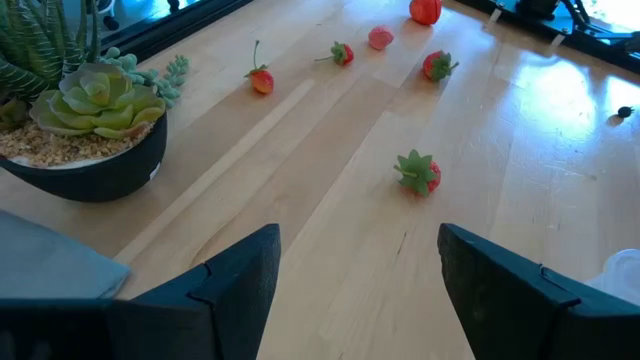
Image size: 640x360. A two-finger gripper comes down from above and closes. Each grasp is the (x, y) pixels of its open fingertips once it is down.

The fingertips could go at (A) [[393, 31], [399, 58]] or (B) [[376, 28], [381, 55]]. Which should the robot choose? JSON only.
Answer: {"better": "B", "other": "slips"}

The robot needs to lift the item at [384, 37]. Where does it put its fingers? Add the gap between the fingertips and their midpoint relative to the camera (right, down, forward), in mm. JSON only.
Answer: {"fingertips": [[355, 37], [402, 45]], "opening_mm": 65, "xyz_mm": [77, -193, 436]}

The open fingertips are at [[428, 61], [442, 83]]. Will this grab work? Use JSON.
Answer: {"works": true}

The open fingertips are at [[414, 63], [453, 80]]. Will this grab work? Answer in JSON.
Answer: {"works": true}

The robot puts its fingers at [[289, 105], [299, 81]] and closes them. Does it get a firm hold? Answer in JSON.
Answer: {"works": false, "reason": "misses"}

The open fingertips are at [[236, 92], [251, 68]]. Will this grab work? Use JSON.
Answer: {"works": false, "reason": "slips"}

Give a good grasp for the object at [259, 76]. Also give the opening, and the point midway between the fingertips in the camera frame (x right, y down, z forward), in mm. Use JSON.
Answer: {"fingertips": [[237, 83], [283, 87]], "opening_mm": 48, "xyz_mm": [-65, -104, 340]}

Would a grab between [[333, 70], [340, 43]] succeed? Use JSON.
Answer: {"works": true}

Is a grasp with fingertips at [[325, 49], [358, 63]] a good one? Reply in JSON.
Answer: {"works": true}

